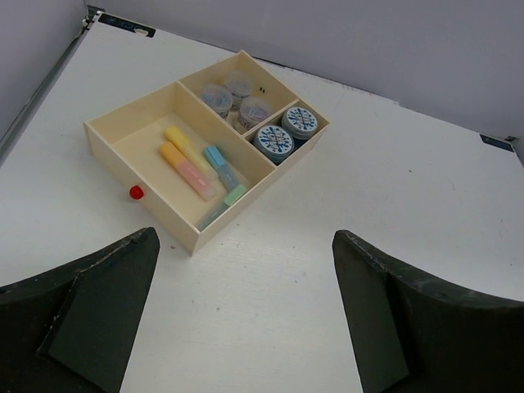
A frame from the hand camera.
Operator: Looking at the image, is the green marker at 239,190 situated on the gripper's left or right?
A) right B) left
Robot: B
Operator: Forward distance along the approach axis, fingertips to the green marker at 239,190?
A) 241 mm B) 145 mm
Robot: A
